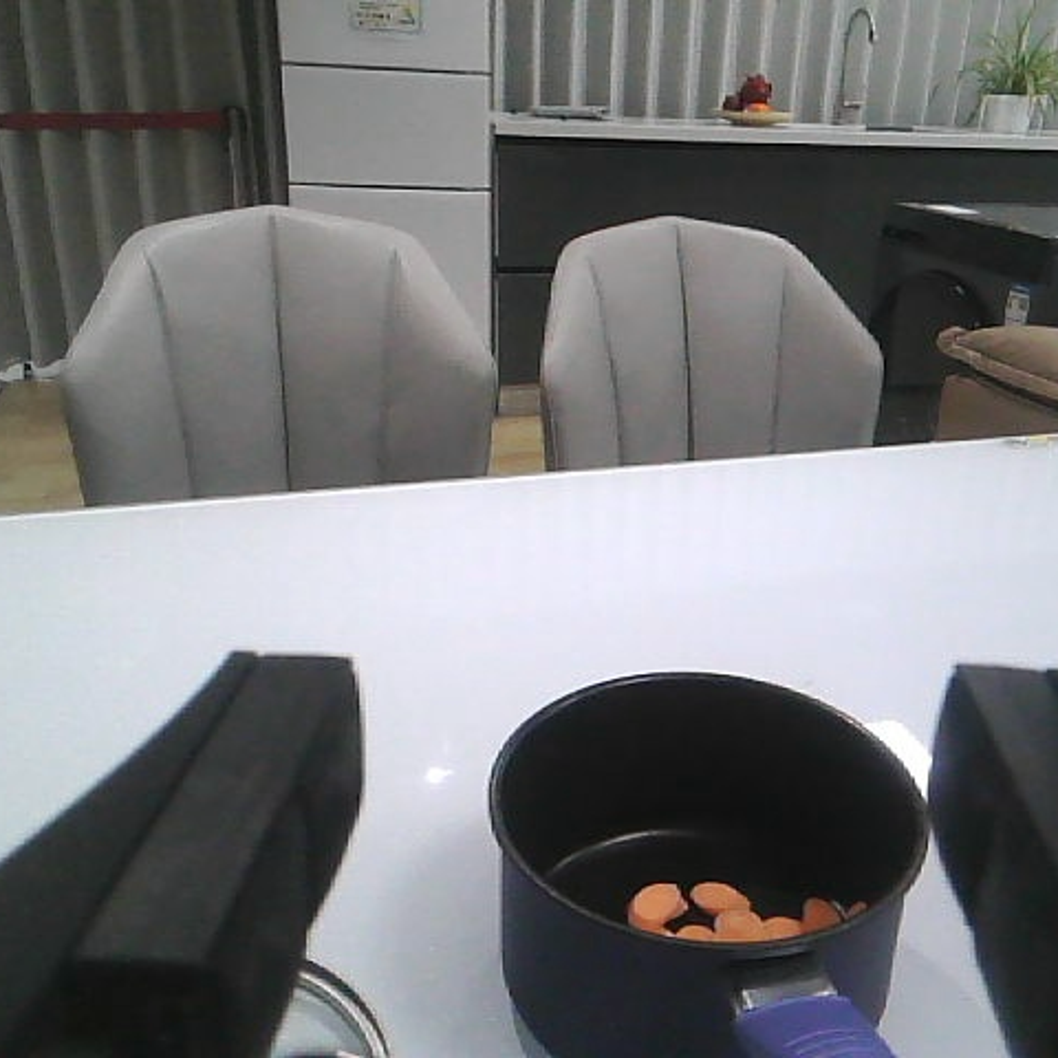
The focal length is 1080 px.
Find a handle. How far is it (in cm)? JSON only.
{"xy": [814, 1026], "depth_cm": 32.3}
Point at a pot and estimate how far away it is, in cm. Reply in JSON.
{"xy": [668, 776], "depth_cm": 50.4}
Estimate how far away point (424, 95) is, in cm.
282.7
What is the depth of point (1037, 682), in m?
0.103
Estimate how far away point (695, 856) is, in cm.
50.4
